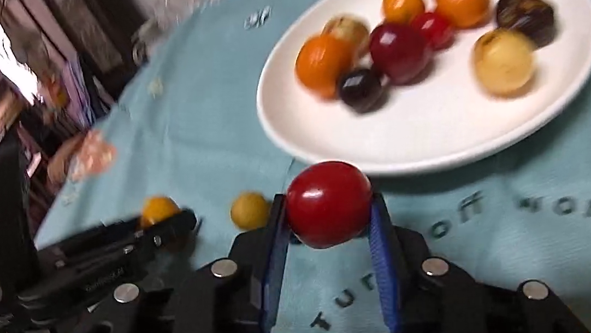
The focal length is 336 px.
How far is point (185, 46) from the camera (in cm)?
56.3
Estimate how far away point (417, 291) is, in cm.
7.2
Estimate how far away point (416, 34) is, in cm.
21.0
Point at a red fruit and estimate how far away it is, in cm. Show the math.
Location: (329, 211)
Edges: (286, 212), (372, 195)
Apparent span = √((372 − 286)² + (212 − 195)²) = 88 px
Actual span ≈ 3.0 cm
Depth = focal length × actual span ÷ apparent span = 336 × 3.0 ÷ 88 = 11.5 cm
